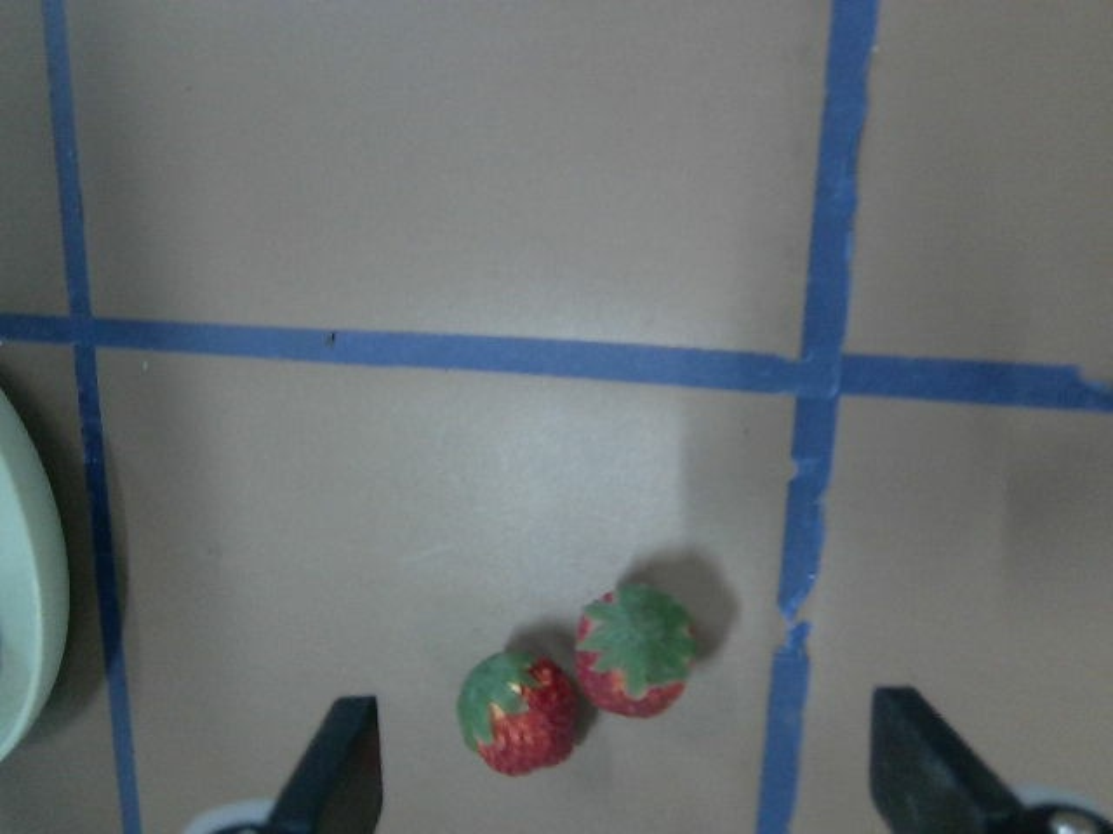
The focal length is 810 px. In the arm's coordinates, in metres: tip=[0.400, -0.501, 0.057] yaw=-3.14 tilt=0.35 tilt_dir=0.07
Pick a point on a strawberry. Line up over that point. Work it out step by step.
Strawberry: pixel (515, 704)
Going straight down, the gripper lands at: (663, 637)
Offset right in the picture ≈ -0.039 m
Offset up in the picture ≈ -0.023 m
Picture right, in the arm's axes = (cos(yaw), sin(yaw)) = (cos(-3.14), sin(-3.14)) = (-1.000, -0.002)
Picture up, in the arm's axes = (-sin(yaw), cos(yaw)) = (0.002, -1.000)
Move = offset right × picture right + offset up × picture up = -0.039 × (-1.000, -0.002) + (-0.023) × (0.002, -1.000) = (0.039, 0.023) m
Target = tip + move = (0.400, -0.501) + (0.039, 0.023) = (0.439, -0.478) m
Length of the move = √(0.039² + 0.023²) = 0.045 m
Already lined up (within 0.02 m)? 0.045 ≥ 0.02, so no
